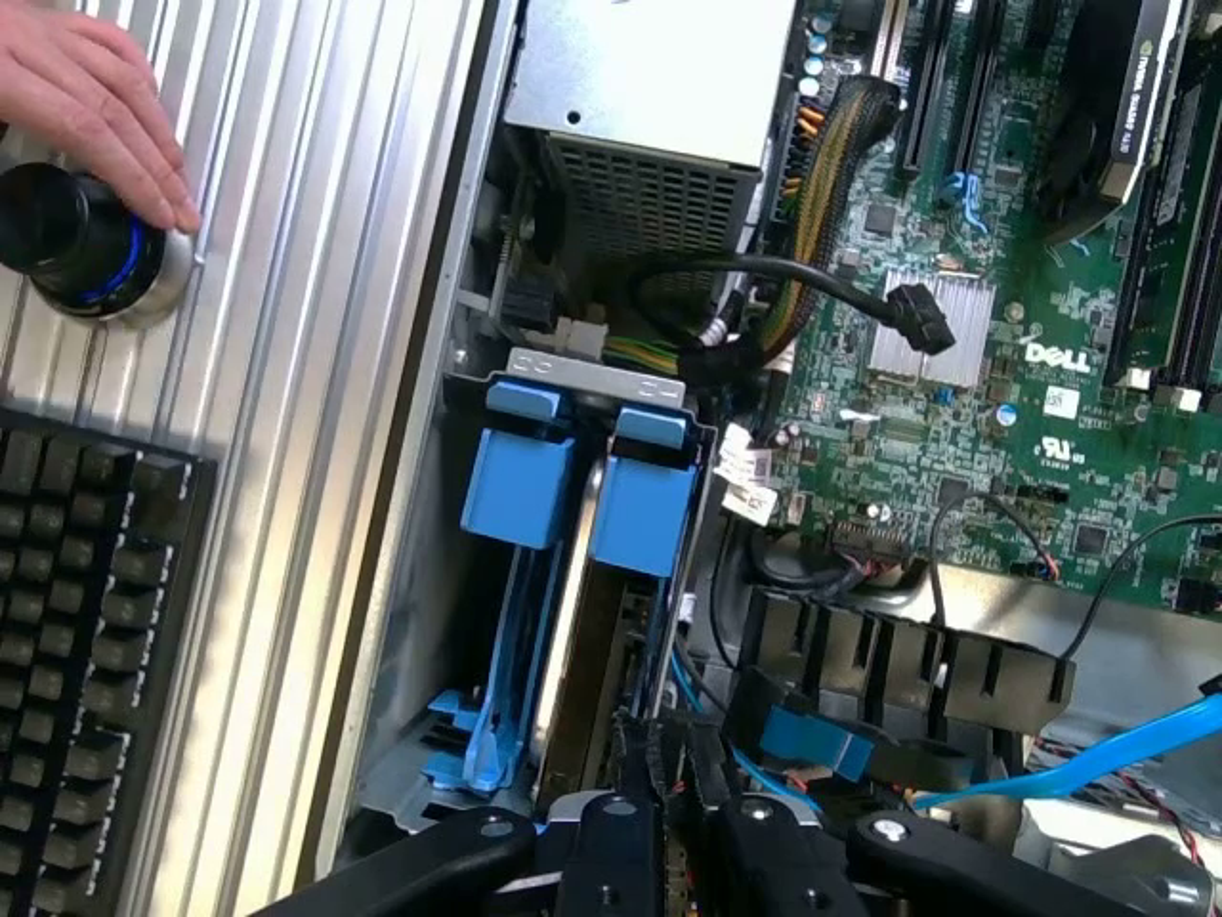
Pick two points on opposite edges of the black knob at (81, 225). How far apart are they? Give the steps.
Real span ≈ 5.1 cm
Edges: (35, 283), (111, 189)
Span in pixels = sqrt((111 - 35)^2 + (283 - 189)^2) = 121 px
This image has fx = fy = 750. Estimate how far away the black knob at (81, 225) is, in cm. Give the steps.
Distance from the camera = focal length * real span / span in pixels = 750 * 5.1 / 121 = 31.6 cm
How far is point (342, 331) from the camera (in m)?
0.36
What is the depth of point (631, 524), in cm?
18.4
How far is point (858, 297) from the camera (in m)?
0.23
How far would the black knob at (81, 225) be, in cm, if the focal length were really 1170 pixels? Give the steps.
Distance from the camera = focal length * real span / span in pixels = 1170 * 5.1 / 121 = 49.3 cm
